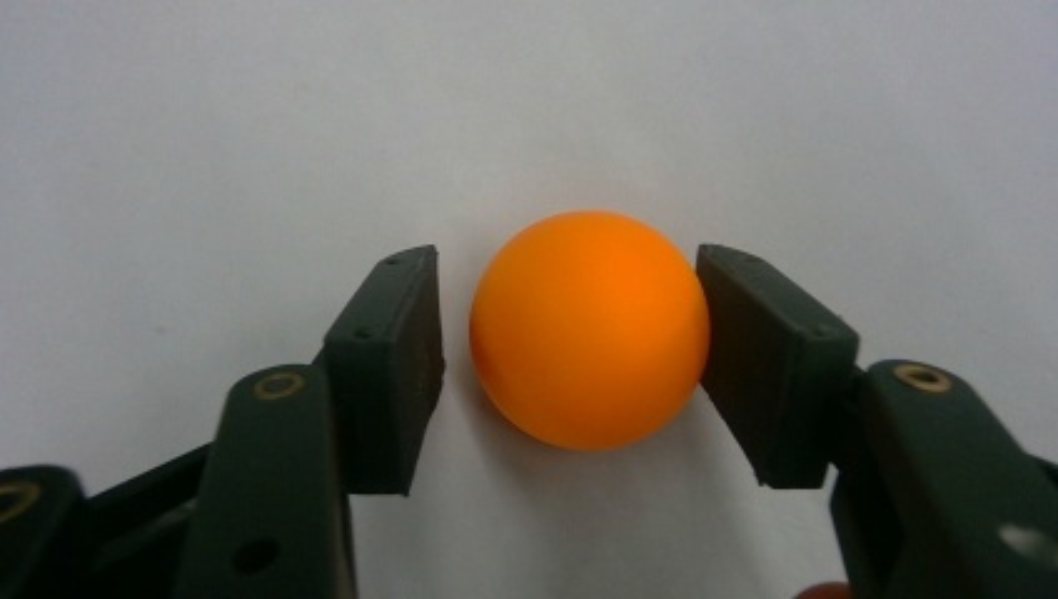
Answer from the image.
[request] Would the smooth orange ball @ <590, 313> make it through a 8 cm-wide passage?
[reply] yes
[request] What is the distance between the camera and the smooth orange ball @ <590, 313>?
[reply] 7.7 cm
